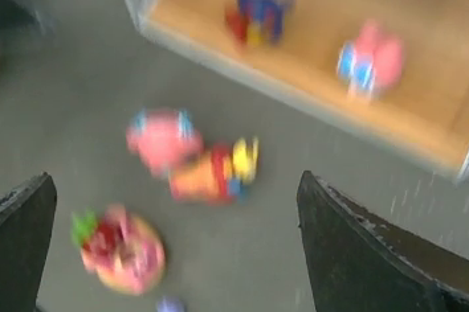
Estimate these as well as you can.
To line up with the pink toy @ x=164, y=136, the gripper must shift left.
Right now, the purple toy @ x=170, y=308 is 11 inches from the gripper tips.
Measured from the camera, the pink toy @ x=164, y=136 is 15 inches away.
